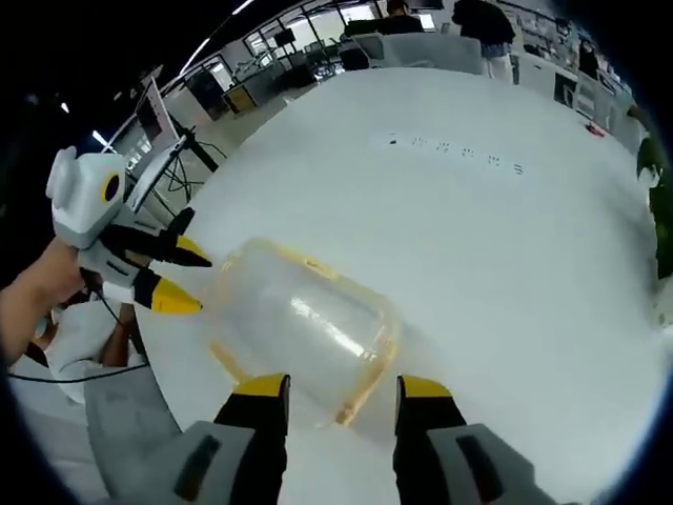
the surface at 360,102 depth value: 44.9 centimetres
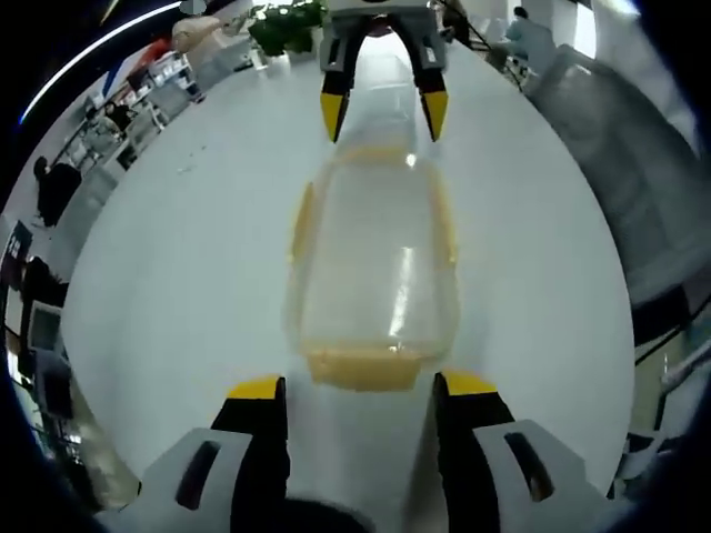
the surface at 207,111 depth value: 46.2 centimetres
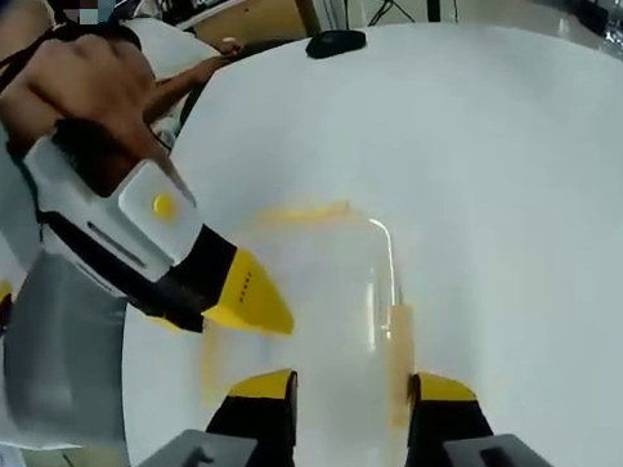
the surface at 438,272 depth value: 19.0 centimetres
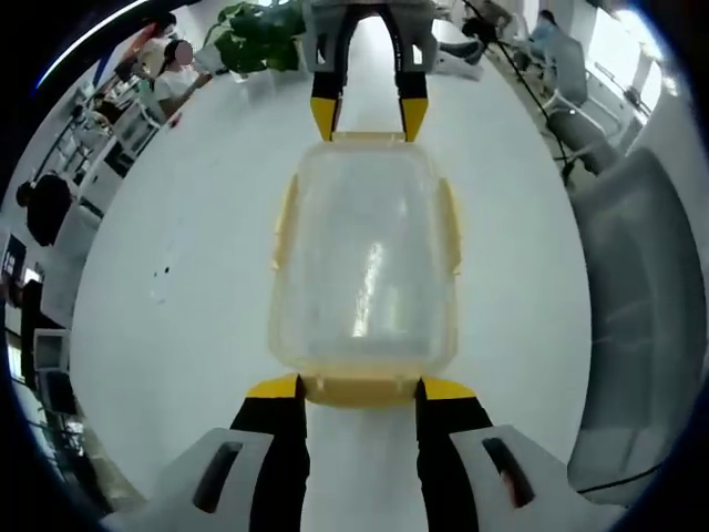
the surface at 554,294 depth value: 19.9 centimetres
